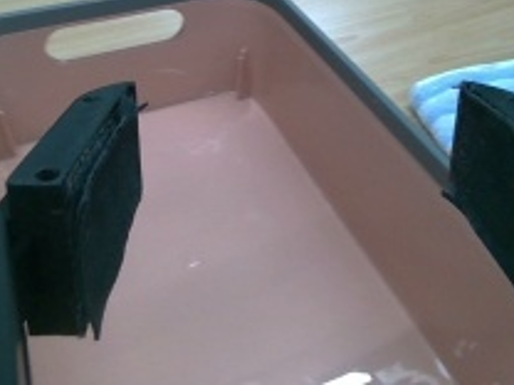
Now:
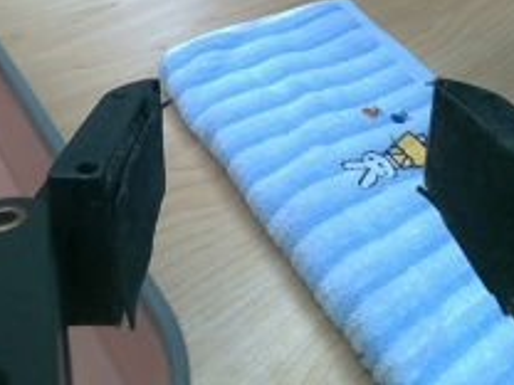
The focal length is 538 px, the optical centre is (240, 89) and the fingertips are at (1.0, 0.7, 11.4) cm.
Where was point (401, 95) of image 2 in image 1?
out of view
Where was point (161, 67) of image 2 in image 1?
[414, 95]
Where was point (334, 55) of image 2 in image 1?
out of view
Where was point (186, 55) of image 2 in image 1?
[437, 87]
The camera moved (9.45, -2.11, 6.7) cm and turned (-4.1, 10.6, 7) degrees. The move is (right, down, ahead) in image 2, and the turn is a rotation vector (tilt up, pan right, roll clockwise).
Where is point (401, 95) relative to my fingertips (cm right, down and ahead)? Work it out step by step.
In image 1: out of view, so can't triangulate
Depth by eye ≈ 32.0 cm
Right of the camera = (x - centre x) × depth / focal length = (401 - 240) × 32.0 / 538 = 9.6 cm
Down from the camera = (y - centre y) × depth / focal length = (95 - 89) × 32.0 / 538 = 0.4 cm
From the fingertips = (right, down, depth) - fingertips = (9.6, 0.4, 32.0) - (1.0, 0.7, 11.4) = (8.6, -0.3, 20.6) cm
Would the fingertips close on that exact spot? no
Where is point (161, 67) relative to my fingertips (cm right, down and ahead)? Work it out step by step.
In image 1: (414, 95)
Lens distortion: small
Corrected for the turn = (414, 95) rotated by (4.1, -10.6, -7) degrees = (307, 42)
Parallax in x = 307 - 161 = 146 px
Pixels from centre = 307 - 240 = 67 px
Depth = (focal length × move right - pixels from centre × move ahead) / parallax = (538 × 9.45 - 67 × 6.7) / 146 = (5084.1 - 448.9) / 146 = 4635.2 / 146 = 31.7 cm
Right of the camera = (x - centre x) × depth / focal length = (161 - 240) × 31.7 / 538 = -4.7 cm
Down from the camera = (y - centre y) × depth / focal length = (67 - 89) × 31.7 / 538 = -1.3 cm
From the fingertips = (right, down, depth) - fingertips = (-4.7, -1.3, 31.7) - (1.0, 0.7, 11.4) = (-5.7, -2.0, 20.3) cm
Would the fingertips close on that exact spot? no
